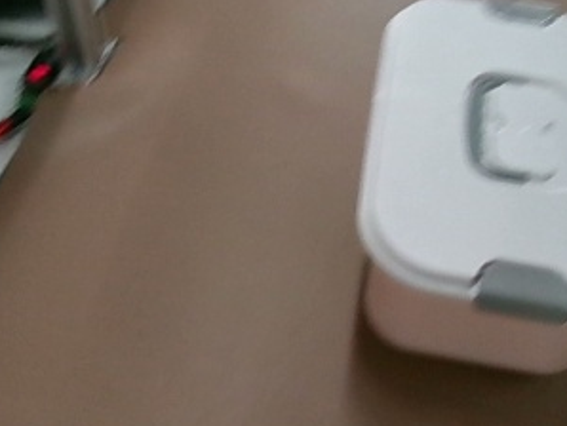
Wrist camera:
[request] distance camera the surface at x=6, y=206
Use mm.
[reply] I'd estimate 715 millimetres.
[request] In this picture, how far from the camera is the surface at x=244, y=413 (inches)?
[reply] Its depth is about 23.5 inches.
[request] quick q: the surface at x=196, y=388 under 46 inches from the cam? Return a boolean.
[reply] true
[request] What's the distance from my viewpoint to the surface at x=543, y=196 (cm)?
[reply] The camera is 55.2 centimetres from the surface at x=543, y=196.
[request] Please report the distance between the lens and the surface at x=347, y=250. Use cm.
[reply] Roughly 70.4 centimetres from the viewpoint.
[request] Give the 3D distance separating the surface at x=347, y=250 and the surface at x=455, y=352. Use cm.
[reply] 14.8 centimetres or so.
